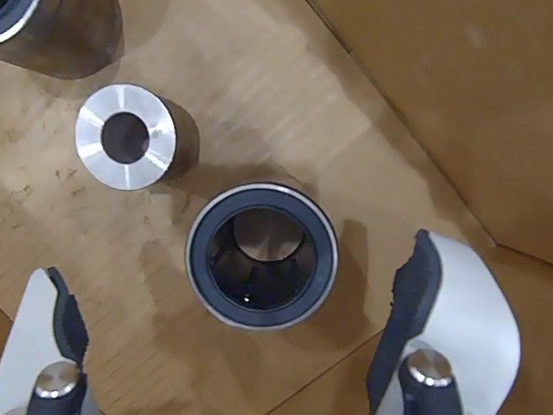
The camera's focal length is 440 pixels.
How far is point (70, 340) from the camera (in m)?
0.100
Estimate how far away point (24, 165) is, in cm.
21.2
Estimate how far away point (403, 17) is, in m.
0.125
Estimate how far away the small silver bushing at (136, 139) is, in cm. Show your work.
Actual size ≈ 3.6 cm
Endpoints: (136, 85), (136, 189)
Size in the image = 189 - 85 = 104 px
Distance from the camera = focal length · actual size / size in the image = 440 · 3.6 / 104 = 15.2 cm
